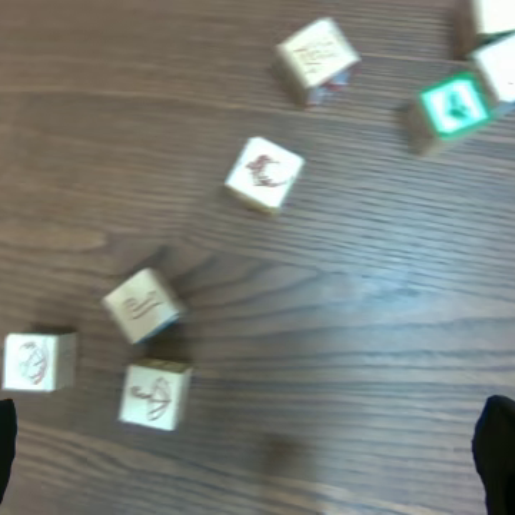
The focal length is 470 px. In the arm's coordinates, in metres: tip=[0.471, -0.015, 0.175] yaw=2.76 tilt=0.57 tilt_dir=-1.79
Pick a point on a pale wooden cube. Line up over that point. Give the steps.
Pale wooden cube: at (39, 359)
Spot straight below the gripper: (254, 348)
Gap right in the picture ~ -0.116 m
Gap up in the picture ~ -0.007 m
Picture right, in the arm's axes = (cos(yaw), sin(yaw)) = (cos(2.76), sin(2.76)) = (-0.928, 0.372)
Picture up, in the arm's axes = (-sin(yaw), cos(yaw)) = (-0.372, -0.928)
Move = gap right * picture right + gap up * picture up = -0.116 * (-0.928, 0.372) + (-0.007) * (-0.372, -0.928) = (0.110, -0.037) m
New position = tip + move = (0.471, -0.015) + (0.110, -0.037) = (0.581, -0.052) m
Distance to move = sqrt(0.110**2 + (-0.037)**2) = 0.116 m
Lined up before moving (within 0.02 m)? 0.116 >= 0.02, so no
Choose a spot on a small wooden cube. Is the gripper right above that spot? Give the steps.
Small wooden cube: at (153, 405)
Spot straight below the gripper: (254, 348)
Gap right in the picture ~ -0.051 m
Gap up in the picture ~ -0.028 m
Picture right, in the arm's axes = (cos(yaw), sin(yaw)) = (cos(2.76), sin(2.76)) = (-0.928, 0.372)
Picture up, in the arm's axes = (-sin(yaw), cos(yaw)) = (-0.372, -0.928)
Move = gap right * picture right + gap up * picture up = -0.051 * (-0.928, 0.372) + (-0.028) * (-0.372, -0.928) = (0.058, 0.007) m
New position = tip + move = (0.471, -0.015) + (0.058, 0.007) = (0.529, -0.008) m
Distance to move = sqrt(0.058**2 + 0.007**2) = 0.058 m
Lined up (within 0.02 m)? 0.058 >= 0.02, so no
